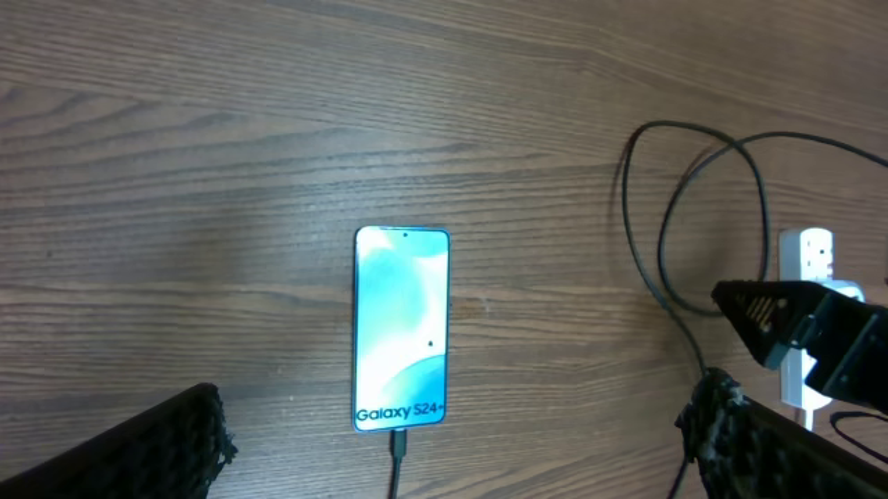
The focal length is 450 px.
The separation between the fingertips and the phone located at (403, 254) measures 10.3 in.
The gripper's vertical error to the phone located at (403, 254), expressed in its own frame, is 3.4 in down.
